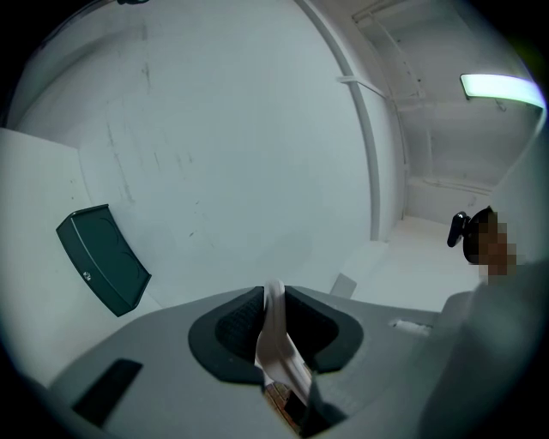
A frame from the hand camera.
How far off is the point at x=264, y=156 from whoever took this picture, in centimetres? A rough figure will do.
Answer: about 45 cm
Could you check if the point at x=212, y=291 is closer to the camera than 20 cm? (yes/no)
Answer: no
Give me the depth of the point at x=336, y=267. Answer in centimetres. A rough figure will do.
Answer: about 85 cm
